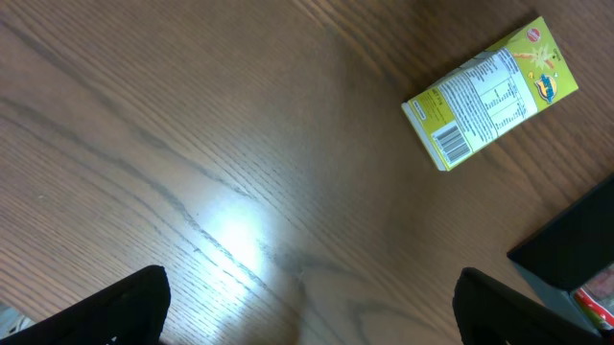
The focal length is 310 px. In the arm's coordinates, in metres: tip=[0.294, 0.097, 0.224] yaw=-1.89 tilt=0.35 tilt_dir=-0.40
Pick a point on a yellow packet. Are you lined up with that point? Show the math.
Yellow packet: pixel (514, 80)
Where the gripper would land: (301, 180)
Error right in the image ~ 0.197 m
Error up in the image ~ 0.101 m
Image right, in the arm's axes = (cos(yaw), sin(yaw)) = (cos(-1.89), sin(-1.89)) = (-0.314, -0.949)
Image up, in the arm's axes = (-sin(yaw), cos(yaw)) = (0.949, -0.314)
Move = error right * image right + error up * image up = 0.197 * (-0.314, -0.949) + 0.101 * (0.949, -0.314) = (0.034, -0.219) m
New position = tip + move = (0.294, 0.097) + (0.034, -0.219) = (0.328, -0.122) m
Distance to move = sqrt(0.034**2 + (-0.219)**2) = 0.222 m
Lined up (within 0.02 m)? 0.222 >= 0.02, so no
